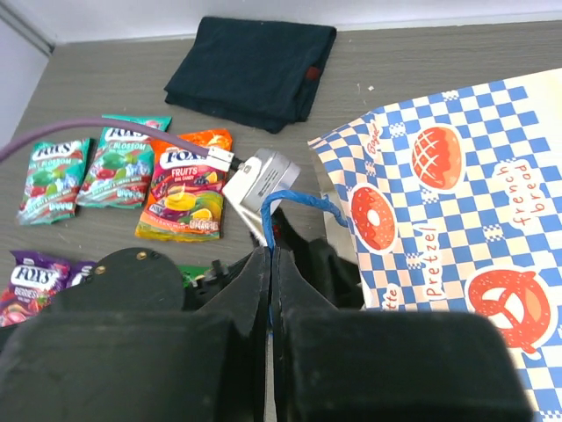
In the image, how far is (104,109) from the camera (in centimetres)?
64.8

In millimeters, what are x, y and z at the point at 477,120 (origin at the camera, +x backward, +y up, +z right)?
(-405, 112, 238)

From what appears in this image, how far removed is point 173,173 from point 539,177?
46.2 centimetres

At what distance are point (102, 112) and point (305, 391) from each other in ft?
2.395

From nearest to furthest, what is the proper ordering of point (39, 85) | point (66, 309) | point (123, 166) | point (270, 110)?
point (66, 309)
point (270, 110)
point (123, 166)
point (39, 85)

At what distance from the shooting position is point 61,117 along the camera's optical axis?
0.680 metres

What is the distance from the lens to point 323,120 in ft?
1.633

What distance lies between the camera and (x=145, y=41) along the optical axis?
2.224 feet

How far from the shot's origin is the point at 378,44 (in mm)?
511

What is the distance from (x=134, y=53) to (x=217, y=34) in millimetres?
205

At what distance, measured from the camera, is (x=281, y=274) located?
10.9 cm

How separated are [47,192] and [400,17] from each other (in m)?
0.632

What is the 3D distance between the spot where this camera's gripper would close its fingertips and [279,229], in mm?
118

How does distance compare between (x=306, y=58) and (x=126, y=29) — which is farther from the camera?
(x=126, y=29)

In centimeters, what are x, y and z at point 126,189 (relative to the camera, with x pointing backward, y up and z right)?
(-53.7, 4.0, -23.5)

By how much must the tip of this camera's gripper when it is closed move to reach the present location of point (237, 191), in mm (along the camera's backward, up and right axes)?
(-79, 34, -23)

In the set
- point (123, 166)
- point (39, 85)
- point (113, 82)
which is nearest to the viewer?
point (123, 166)

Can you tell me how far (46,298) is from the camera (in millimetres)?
517

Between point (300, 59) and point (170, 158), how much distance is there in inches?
9.66

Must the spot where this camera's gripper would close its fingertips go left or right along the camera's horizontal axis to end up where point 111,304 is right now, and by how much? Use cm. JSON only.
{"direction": "left", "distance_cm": 7.9}

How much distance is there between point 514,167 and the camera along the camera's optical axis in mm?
375

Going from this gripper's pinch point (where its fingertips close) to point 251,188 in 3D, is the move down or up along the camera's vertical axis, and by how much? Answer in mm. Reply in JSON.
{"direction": "up", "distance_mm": 35}

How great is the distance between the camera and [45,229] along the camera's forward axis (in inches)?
23.46

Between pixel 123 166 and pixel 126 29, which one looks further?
pixel 126 29

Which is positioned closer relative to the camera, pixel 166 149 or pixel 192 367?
pixel 192 367

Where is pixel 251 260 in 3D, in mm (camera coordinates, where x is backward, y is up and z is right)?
(-125, -16, -9)

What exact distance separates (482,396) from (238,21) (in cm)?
64.8
